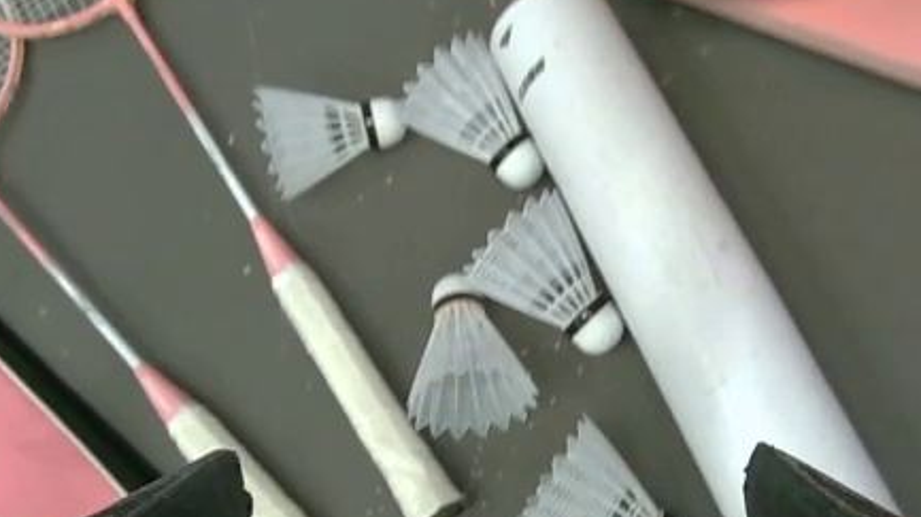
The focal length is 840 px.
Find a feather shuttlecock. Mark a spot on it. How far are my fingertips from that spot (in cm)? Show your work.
Where the fingertips would meet: at (498, 465), depth ≈ 14.9 cm
Feather shuttlecock: at (473, 388), depth ≈ 41.2 cm
Ahead = object depth − fingertip depth = 41.2 − 14.9 = 26.3 cm
Right of the fingertips ≈ -1.9 cm
Down from the fingertips ≈ -0.2 cm
Straight-line distance = √(ahead² + right² + down²) = √(26.3² + (-1.9)² + (-0.2)²) = 26.4 cm
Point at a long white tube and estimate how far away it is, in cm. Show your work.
Location: (715, 332)
Edges: (615, 297), (740, 234)
Size in pixels = √((740 − 615)² + (297 − 234)²) = 140 px
Real size ≈ 6.2 cm
Depth = focal length × real size ÷ size in pixels = 840 × 6.2 ÷ 140 = 37.2 cm
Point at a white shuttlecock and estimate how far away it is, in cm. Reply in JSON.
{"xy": [592, 505], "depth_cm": 36.7}
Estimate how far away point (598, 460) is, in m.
0.376
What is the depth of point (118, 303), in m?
0.503
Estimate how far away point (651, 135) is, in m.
0.383
